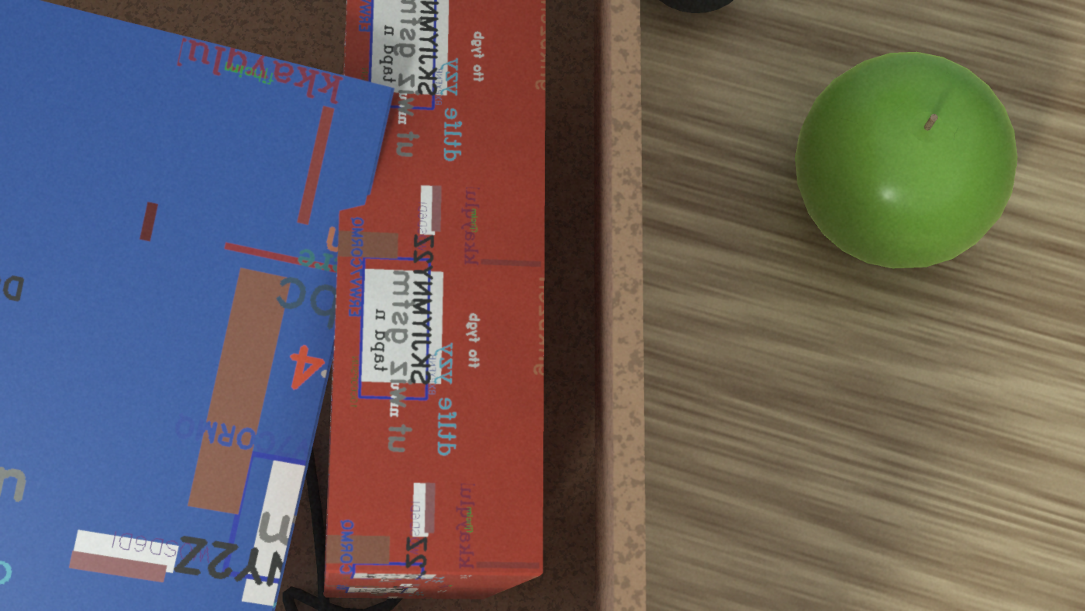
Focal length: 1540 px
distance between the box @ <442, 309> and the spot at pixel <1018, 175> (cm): 28.7
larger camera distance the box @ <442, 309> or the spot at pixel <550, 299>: spot at pixel <550, 299>
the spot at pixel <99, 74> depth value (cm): 42.9
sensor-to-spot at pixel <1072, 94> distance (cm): 63.1
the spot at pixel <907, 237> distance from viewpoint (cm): 55.9
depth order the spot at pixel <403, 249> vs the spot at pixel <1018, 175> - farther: spot at pixel <1018, 175>
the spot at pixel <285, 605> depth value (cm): 58.1
